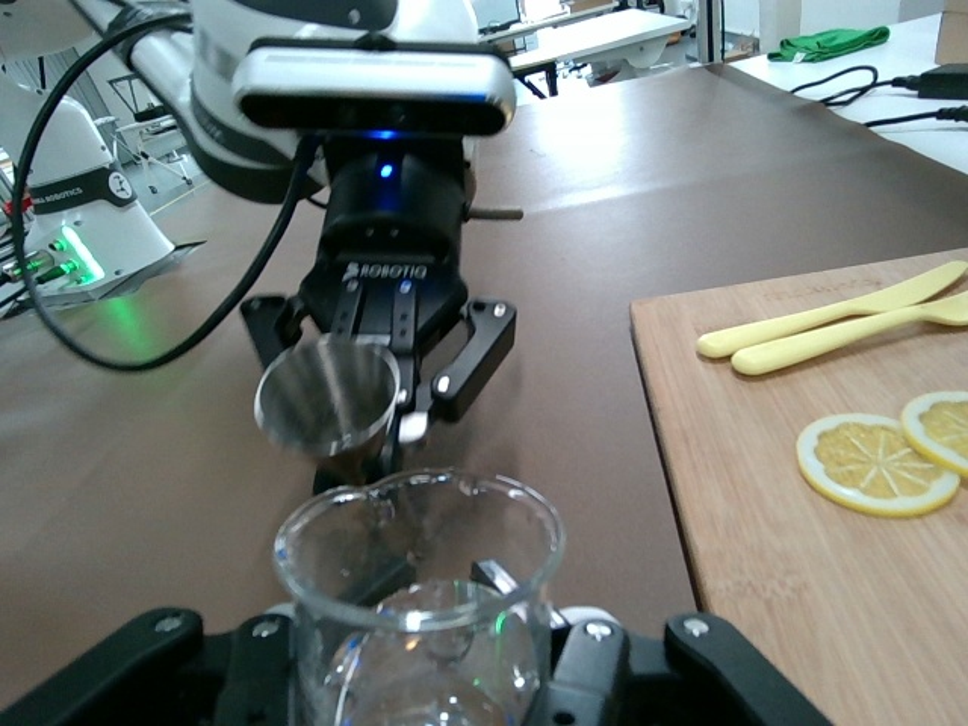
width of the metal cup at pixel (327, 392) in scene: 43 mm
